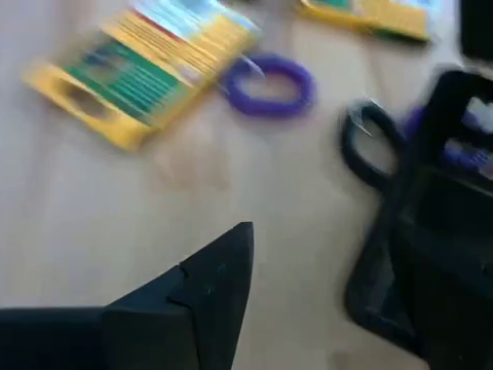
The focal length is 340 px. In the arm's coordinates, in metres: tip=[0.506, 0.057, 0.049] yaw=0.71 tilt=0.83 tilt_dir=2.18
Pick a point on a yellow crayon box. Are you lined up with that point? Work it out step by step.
Yellow crayon box: at (130, 73)
Where the gripper would land if it went straight down: (305, 277)
Error right in the picture ≈ -0.100 m
Error up in the picture ≈ 0.104 m
Picture right, in the arm's axes = (cos(yaw), sin(yaw)) = (cos(0.71), sin(0.71)) = (0.758, 0.652)
Picture up, in the arm's axes = (-sin(yaw), cos(yaw)) = (-0.652, 0.758)
Move = error right · picture right + error up · picture up = -0.100 · (0.758, 0.652) + 0.104 · (-0.652, 0.758) = (-0.144, 0.014) m
New position = tip + move = (0.506, 0.057) + (-0.144, 0.014) = (0.362, 0.071) m
Distance to move = √((-0.144)² + 0.014²) = 0.145 m
Lined up (within 0.02 m)? 0.145 ≥ 0.02, so no
